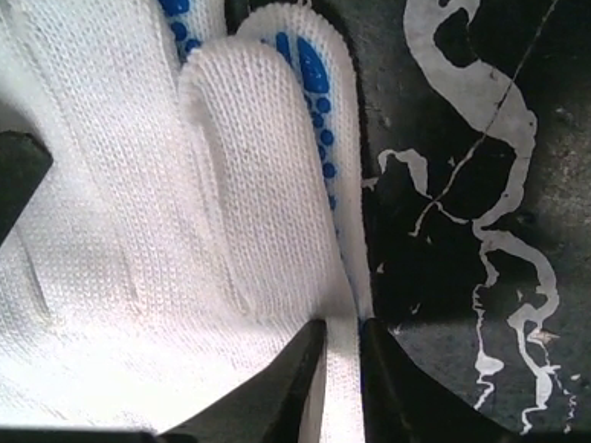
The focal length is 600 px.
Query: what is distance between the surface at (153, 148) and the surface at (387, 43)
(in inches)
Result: 2.0 inches
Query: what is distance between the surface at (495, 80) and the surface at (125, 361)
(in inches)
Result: 4.7 inches
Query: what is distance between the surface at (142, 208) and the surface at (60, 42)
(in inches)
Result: 1.5 inches
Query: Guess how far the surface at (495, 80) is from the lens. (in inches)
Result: 4.3 inches
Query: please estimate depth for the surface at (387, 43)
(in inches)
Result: 4.4 inches
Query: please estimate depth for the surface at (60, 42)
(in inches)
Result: 4.6 inches
